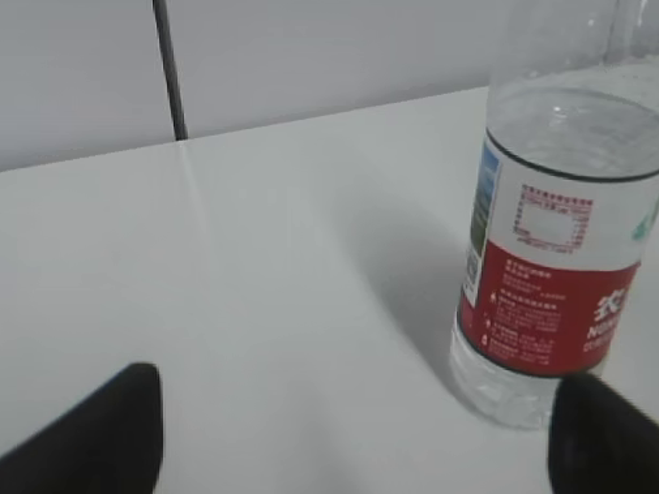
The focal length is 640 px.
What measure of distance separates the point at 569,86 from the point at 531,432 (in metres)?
0.143

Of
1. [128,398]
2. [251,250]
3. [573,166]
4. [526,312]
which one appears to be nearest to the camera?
[128,398]

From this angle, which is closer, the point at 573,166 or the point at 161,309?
the point at 573,166

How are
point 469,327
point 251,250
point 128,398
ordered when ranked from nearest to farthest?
point 128,398, point 469,327, point 251,250

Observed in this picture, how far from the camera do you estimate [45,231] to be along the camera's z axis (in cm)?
38.2

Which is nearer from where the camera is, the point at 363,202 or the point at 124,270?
the point at 124,270

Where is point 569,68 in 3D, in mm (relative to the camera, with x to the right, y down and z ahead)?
(71, -53, 187)

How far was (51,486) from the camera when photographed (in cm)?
8.1

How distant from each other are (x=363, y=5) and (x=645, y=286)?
28.2 centimetres

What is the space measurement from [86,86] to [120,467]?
15.24 inches

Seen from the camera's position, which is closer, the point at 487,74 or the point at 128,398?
the point at 128,398

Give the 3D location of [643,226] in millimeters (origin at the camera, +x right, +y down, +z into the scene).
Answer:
(102, -7, 205)

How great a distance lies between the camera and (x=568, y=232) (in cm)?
20.2

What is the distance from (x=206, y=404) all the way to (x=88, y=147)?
0.860 ft

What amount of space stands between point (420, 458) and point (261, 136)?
29.4cm

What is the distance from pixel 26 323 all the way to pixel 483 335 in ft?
0.711

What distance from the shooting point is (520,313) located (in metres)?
0.227

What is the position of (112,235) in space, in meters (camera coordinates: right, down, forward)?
(-0.125, -0.007, 0.377)

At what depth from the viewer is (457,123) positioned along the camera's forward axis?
19.41 inches

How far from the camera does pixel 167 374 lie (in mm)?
290

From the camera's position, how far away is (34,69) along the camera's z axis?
0.421 m

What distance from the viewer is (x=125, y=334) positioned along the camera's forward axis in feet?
1.019

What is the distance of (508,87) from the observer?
0.668 ft
